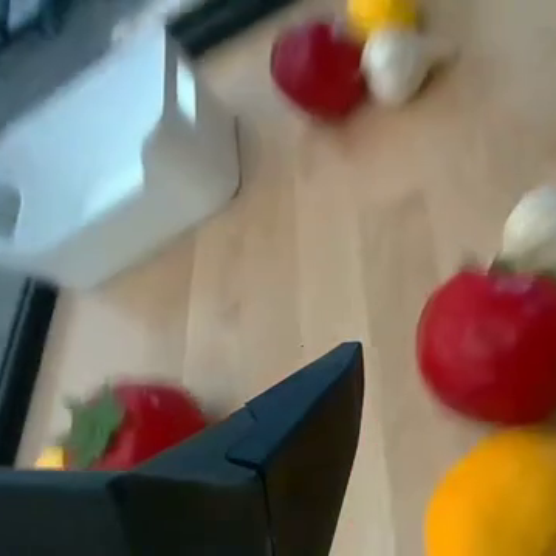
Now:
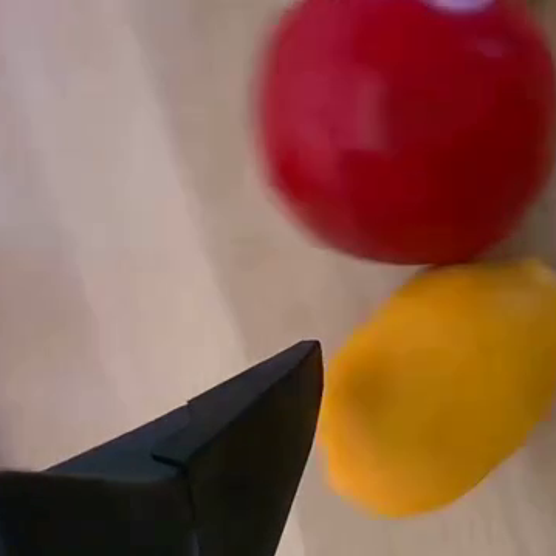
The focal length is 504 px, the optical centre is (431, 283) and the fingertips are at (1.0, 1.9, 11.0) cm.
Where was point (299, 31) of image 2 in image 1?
[442, 299]
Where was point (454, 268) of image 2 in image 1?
[516, 428]
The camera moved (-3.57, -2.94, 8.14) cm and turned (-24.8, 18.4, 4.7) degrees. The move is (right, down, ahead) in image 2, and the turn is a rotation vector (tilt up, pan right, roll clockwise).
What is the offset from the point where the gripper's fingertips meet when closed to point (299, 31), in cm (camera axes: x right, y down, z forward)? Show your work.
Match in image 1: (442, 299)
Lens distortion: small
With the camera's turn undone = (442, 299) rotated by (24.8, -18.4, -4.7) degrees = (258, 69)
Disparity in x = 258 − 299 = -41 px
Pixels from centre = 258 − 431 = -173 px
Depth = (focal length × move right − pixels from centre × move ahead) ÷ disparity = (504 × (-3.57) − (-173) × 8.14) ÷ (-41) = (-1799.28 − (-1408.22)) ÷ (-41) = -391.06 ÷ (-41) = 9.5 cm
Right of the camera = (x − centre x) × depth ÷ focal length = (299 − 431) × 9.5 ÷ 504 = -2.5 cm
Down from the camera = (y − centre y) × depth ÷ focal length = (31 − 283) × 9.5 ÷ 504 = -4.8 cm
From the fingertips = (right, down, depth) − fingertips = (-2.5, -4.8, 9.5) − (1.0, 1.9, 11.0) = (-3.5, -6.7, -1.5) cm
Would closing now pinch that exact spot? no
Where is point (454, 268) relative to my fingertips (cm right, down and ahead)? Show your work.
Match in image 1: (516, 428)
Lens distortion: small
With the camera's turn undone = (516, 428) rotated by (24.8, -18.4, -4.7) degrees = (353, 203)
Disparity in x = 353 − 454 = -101 px
Pixels from centre = 353 − 431 = -78 px
Depth = (focal length × move right − pixels from centre × move ahead) ÷ disparity = (504 × (-3.57) − (-78) × 8.14) ÷ (-101) = (-1799.28 − (-634.92)) ÷ (-101) = -1164.36 ÷ (-101) = 11.5 cm
Right of the camera = (x − centre x) × depth ÷ focal length = (454 − 431) × 11.5 ÷ 504 = 0.5 cm
Down from the camera = (y − centre y) × depth ÷ focal length = (268 − 283) × 11.5 ÷ 504 = -0.3 cm
From the fingertips = (right, down, depth) − fingertips = (0.5, -0.3, 11.5) − (1.0, 1.9, 11.0) = (-0.5, -2.2, 0.5) cm
Would closing now pinch that exact spot? no
